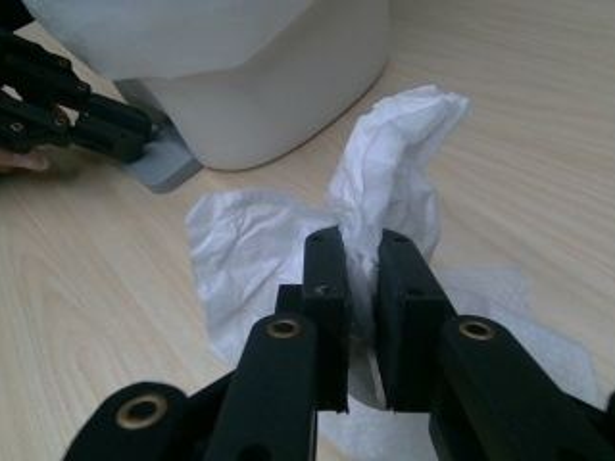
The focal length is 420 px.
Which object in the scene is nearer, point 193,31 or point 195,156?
point 193,31

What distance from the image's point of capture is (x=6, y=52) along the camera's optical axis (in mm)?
255

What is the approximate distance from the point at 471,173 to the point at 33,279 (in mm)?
264

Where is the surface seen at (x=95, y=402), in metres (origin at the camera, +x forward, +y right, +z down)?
(0.193, -0.098, 0.080)

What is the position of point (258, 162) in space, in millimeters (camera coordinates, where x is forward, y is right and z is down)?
(264, -31, -43)

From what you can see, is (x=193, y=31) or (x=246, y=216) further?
(x=193, y=31)

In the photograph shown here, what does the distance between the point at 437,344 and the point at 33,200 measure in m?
0.319

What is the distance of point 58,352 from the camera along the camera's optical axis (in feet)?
0.704

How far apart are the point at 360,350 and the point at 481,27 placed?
31.2 centimetres

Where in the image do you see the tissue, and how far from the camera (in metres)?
(387, 183), 0.110 metres

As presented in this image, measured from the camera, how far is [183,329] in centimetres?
20.8

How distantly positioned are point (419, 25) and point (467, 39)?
0.045 meters

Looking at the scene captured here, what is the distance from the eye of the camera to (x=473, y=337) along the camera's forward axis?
0.065 metres

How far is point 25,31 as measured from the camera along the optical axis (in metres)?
0.512

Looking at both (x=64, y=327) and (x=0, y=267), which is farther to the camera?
(x=0, y=267)

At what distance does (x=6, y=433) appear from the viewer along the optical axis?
0.634ft

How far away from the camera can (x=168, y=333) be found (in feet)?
0.684

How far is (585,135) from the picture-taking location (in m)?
0.230
